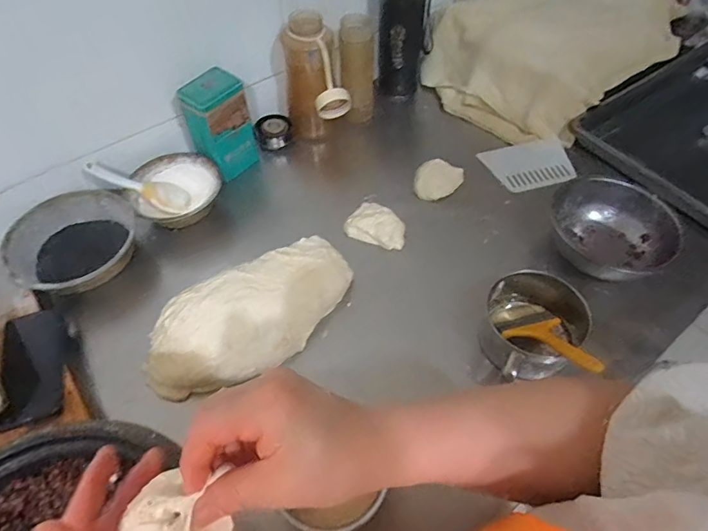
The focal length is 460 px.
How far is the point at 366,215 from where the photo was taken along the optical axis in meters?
0.78

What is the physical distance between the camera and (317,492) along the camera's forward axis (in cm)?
25.8

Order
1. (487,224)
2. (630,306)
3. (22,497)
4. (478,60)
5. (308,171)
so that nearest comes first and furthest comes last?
(22,497), (630,306), (487,224), (478,60), (308,171)

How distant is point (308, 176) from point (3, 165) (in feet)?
1.70

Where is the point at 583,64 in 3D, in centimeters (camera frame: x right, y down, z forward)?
(42.0, -36.7, 84.8)

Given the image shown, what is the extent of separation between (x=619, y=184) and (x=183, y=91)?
2.311ft

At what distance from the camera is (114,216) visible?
78.3cm

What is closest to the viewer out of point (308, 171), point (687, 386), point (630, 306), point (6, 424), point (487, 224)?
point (687, 386)

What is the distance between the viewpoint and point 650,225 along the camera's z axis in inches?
28.00

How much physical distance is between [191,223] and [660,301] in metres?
0.75

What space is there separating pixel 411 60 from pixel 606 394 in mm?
775

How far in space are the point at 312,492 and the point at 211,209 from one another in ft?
2.17

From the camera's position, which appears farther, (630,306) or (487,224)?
(487,224)

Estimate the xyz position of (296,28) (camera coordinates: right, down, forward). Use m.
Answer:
(-0.095, -0.392, 0.767)

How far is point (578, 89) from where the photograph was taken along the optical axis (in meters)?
0.82

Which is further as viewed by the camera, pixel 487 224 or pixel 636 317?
pixel 487 224

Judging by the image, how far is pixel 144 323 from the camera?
72.3 centimetres

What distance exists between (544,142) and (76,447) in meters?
0.85

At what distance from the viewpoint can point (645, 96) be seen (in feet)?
3.00

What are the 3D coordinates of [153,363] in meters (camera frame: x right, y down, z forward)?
(-0.276, 0.134, 0.637)

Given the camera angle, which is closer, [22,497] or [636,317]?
[22,497]

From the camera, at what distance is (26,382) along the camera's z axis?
693 millimetres

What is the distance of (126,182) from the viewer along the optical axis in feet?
2.55
